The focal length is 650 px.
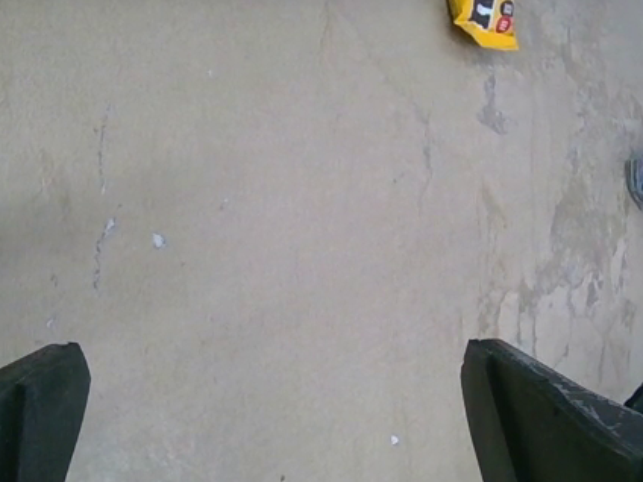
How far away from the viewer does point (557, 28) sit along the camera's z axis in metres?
0.528

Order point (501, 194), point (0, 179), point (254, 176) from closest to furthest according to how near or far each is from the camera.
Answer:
point (0, 179) → point (254, 176) → point (501, 194)

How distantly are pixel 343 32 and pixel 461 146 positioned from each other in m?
0.112

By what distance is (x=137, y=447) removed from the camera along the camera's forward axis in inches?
9.57

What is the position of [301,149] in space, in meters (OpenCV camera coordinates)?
(-0.010, -0.045, 0.321)

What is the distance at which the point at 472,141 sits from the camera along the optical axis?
0.424 m

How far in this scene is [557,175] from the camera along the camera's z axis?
1.627ft

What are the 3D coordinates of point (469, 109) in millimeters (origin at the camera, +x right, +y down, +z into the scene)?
(96, -85, 425)

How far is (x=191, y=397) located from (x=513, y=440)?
16.5cm

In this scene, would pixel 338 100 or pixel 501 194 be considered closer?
pixel 338 100

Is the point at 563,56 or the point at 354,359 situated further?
the point at 563,56

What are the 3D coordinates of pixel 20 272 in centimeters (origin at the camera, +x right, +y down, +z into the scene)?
(-10.4, 1.1, 22.3)

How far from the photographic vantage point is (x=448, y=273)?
0.387 m

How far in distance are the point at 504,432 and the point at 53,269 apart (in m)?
0.168

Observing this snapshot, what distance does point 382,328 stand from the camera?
343 mm

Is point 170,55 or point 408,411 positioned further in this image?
point 408,411

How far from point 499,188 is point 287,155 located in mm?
184

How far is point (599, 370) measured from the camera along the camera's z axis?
19.72 inches

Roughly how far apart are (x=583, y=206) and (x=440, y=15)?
202 millimetres

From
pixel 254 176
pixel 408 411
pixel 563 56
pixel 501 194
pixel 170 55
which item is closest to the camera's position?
pixel 170 55

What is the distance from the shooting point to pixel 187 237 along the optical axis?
270 mm

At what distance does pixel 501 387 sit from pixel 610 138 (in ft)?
1.652

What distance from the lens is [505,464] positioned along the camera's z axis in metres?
0.129
